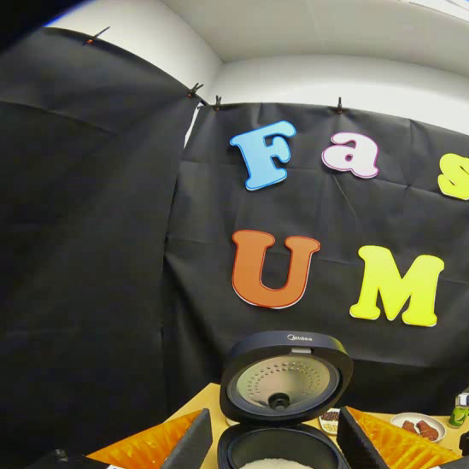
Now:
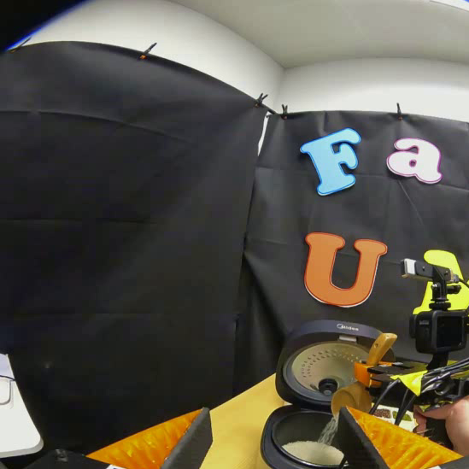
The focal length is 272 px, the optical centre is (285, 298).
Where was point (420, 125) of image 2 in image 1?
[360, 119]
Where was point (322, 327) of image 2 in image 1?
[272, 340]
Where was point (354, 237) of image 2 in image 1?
[284, 234]
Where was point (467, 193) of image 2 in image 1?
[404, 188]
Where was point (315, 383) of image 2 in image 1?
[264, 399]
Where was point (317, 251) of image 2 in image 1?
[245, 250]
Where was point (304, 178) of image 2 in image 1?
[232, 173]
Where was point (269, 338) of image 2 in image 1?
[199, 348]
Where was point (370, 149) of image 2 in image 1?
[304, 142]
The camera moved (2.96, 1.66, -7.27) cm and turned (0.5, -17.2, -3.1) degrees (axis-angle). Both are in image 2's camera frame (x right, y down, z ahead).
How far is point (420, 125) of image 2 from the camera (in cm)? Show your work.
In image 1: (360, 119)
Lens distortion: too large to triangulate
Depth by eye ≈ 80.5 cm
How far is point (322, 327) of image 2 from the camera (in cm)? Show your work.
In image 1: (272, 340)
Lens distortion: too large to triangulate
Depth by eye ≈ 43.8 cm
